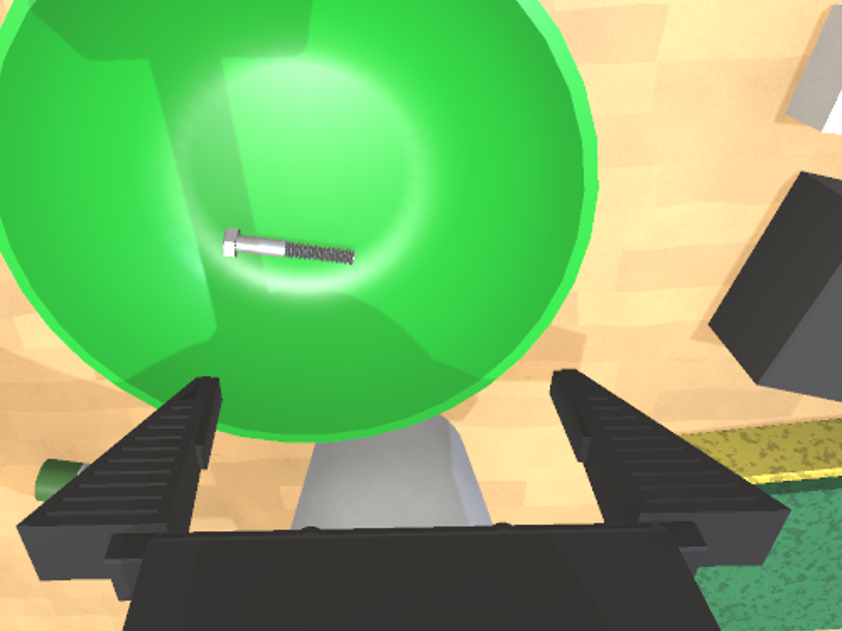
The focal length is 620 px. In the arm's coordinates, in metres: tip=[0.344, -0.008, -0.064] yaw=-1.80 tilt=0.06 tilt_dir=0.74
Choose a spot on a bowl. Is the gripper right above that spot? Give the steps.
Bowl: at (294, 130)
Where the gripper would land: (384, 336)
Offset right in the picture ~ -0.024 m
Offset up in the picture ~ 0.058 m
Picture right, in the arm's axes = (cos(yaw), sin(yaw)) = (cos(-1.80), sin(-1.80)) = (-0.227, -0.974)
Picture up, in the arm's axes = (-sin(yaw), cos(yaw)) = (0.974, -0.227)
Move = offset right * picture right + offset up * picture up = -0.024 * (-0.227, -0.974) + 0.058 * (0.974, -0.227) = (0.062, 0.010) m
New position = tip + move = (0.344, -0.008) + (0.062, 0.010) = (0.406, 0.002) m
Length of the move = sqrt(0.062**2 + 0.010**2) = 0.063 m
Lined up (within 0.02 m)? 0.063 >= 0.02, so no
